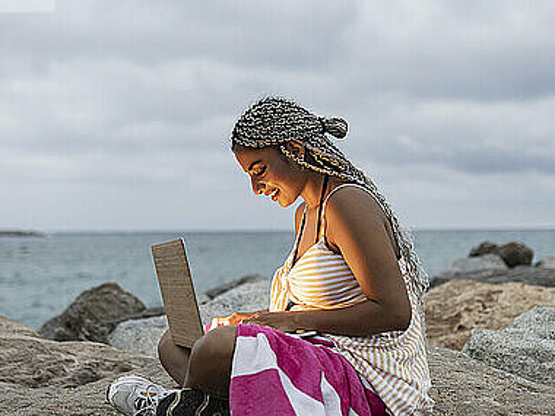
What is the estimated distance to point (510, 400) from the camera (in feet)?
14.4

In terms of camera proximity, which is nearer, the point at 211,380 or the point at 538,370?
the point at 211,380

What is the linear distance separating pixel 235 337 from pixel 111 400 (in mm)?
1190

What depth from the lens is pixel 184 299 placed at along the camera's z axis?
11.9 feet

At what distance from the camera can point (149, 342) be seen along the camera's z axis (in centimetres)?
898

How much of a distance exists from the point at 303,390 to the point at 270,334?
28cm

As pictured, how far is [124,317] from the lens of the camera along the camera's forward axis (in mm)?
10330

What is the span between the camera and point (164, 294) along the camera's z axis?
155 inches

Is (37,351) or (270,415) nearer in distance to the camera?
(270,415)

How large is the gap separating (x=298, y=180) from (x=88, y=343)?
3.45 m

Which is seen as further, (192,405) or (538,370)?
(538,370)

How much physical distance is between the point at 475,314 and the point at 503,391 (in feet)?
12.6

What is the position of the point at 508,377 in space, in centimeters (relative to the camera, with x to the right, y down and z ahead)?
(156, 115, 524)

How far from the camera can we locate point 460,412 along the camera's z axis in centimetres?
415

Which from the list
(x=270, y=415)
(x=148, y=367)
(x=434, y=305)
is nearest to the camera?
(x=270, y=415)

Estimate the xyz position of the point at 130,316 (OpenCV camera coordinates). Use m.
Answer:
(-1.97, 1.45, 10.38)

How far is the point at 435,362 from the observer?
552cm

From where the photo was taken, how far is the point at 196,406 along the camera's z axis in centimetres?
357

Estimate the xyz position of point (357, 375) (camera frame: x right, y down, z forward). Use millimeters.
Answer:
(376, 793, 3654)

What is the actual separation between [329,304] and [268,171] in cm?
72

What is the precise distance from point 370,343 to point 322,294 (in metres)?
0.33

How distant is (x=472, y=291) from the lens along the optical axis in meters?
9.09

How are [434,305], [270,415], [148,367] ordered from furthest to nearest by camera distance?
[434,305], [148,367], [270,415]
